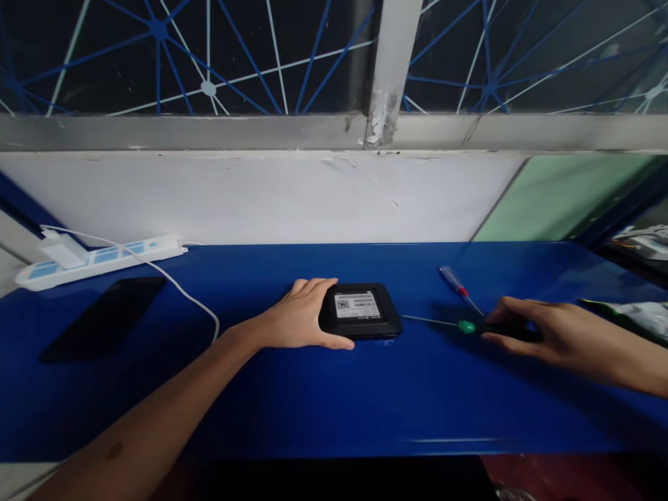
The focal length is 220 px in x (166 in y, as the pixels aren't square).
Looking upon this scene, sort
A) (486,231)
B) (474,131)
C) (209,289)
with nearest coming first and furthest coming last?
(209,289), (474,131), (486,231)

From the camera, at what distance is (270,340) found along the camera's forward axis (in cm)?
23.6

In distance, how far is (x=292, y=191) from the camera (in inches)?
15.98

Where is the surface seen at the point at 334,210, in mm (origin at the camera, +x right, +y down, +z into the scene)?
(-1, -108, 445)

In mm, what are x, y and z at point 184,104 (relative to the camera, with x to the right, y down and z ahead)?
(-254, -325, 352)

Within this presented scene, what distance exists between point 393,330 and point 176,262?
0.43 meters

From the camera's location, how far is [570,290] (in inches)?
25.94

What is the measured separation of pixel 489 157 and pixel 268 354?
1.777 feet

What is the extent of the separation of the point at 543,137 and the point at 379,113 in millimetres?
348

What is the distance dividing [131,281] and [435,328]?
0.59m

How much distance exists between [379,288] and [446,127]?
433 mm

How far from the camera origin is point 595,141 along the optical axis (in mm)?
452

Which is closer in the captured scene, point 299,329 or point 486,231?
point 299,329

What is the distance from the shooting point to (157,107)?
35.0 cm

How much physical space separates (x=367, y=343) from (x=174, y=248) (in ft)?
1.41

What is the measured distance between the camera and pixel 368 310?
304 mm

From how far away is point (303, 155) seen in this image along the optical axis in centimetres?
35.5

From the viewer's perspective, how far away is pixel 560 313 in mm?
214

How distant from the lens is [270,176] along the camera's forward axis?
380mm

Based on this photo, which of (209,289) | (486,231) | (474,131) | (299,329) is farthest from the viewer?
(486,231)

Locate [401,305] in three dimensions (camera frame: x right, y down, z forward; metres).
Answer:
(0.112, 0.121, 0.372)

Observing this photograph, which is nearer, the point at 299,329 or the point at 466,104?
the point at 299,329
